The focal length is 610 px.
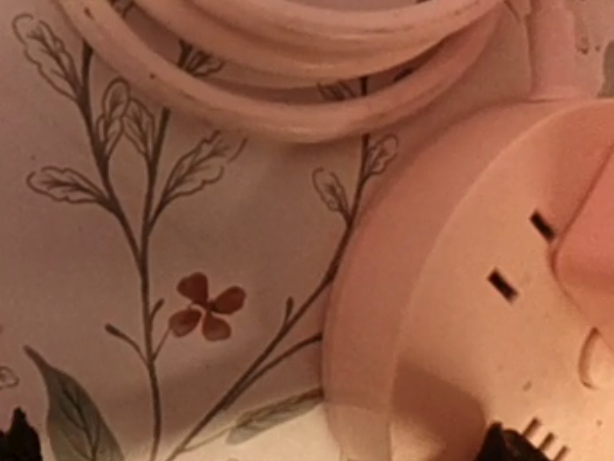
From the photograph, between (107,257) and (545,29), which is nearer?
(107,257)

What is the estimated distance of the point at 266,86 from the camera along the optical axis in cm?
10.7

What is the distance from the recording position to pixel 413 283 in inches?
3.68

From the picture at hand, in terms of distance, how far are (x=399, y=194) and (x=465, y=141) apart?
16 millimetres

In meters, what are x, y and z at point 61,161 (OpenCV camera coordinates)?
(-0.042, -0.011, 0.097)

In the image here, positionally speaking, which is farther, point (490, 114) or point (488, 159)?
point (490, 114)

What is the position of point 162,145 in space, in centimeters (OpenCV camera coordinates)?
(-2.5, -1.5, 10.3)

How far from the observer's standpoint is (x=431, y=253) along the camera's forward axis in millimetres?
93

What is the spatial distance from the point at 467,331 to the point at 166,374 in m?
0.056

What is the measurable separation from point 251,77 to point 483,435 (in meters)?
0.077

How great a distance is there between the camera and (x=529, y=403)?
0.348ft

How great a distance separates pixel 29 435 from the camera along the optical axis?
0.310ft

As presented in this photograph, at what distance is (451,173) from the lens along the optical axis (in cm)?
10.1

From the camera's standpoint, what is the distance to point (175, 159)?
10.4 cm

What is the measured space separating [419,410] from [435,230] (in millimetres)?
30

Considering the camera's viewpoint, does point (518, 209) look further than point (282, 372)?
No

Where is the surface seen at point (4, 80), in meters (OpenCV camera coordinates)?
(-0.051, -0.024, 0.091)

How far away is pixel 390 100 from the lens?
116mm

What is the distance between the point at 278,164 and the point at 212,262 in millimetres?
22

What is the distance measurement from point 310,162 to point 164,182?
0.028 metres

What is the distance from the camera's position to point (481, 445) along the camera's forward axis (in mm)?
102
